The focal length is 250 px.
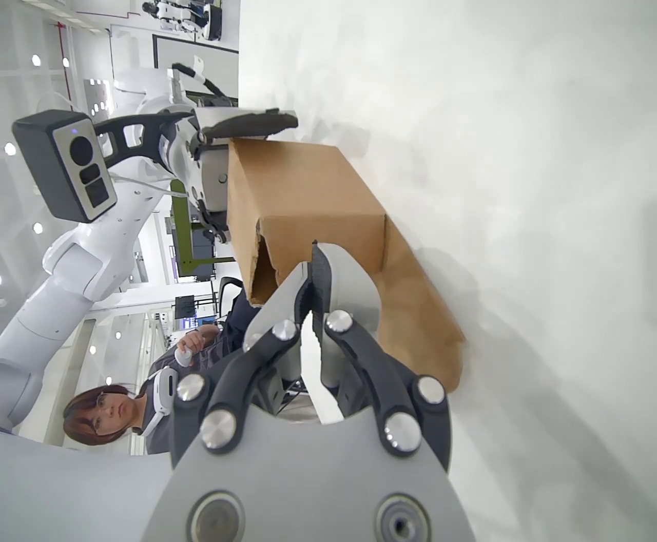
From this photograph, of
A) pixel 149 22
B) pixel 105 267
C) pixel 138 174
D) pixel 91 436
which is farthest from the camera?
pixel 149 22

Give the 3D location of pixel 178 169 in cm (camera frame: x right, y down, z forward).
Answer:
(-12.2, -7.4, 20.8)

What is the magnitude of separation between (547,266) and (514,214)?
21 mm

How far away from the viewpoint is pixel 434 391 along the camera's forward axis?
0.065 m

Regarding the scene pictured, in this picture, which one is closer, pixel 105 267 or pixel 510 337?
pixel 510 337

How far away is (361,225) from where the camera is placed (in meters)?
0.140

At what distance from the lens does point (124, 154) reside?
20.2cm

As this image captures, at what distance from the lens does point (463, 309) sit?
0.352 feet

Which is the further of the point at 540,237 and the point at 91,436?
the point at 91,436

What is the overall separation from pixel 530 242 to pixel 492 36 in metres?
0.077

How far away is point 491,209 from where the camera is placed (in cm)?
9.2

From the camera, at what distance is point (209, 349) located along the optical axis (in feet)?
2.854

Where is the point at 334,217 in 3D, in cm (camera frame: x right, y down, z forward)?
(0.8, -2.0, 13.2)

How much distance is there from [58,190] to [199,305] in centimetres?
528.1

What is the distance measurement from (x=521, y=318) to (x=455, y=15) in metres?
0.125

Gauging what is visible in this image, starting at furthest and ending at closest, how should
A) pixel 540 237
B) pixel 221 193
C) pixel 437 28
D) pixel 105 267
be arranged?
pixel 105 267 > pixel 221 193 > pixel 437 28 > pixel 540 237

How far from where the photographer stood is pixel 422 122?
11.6cm

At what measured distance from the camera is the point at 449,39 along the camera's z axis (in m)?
0.096

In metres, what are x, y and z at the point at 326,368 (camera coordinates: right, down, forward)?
(0.002, 0.041, 0.087)

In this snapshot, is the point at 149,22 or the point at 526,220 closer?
the point at 526,220

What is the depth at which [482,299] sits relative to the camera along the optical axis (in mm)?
99

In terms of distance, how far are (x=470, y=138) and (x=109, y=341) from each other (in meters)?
6.769

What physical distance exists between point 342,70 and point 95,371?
630.6 centimetres
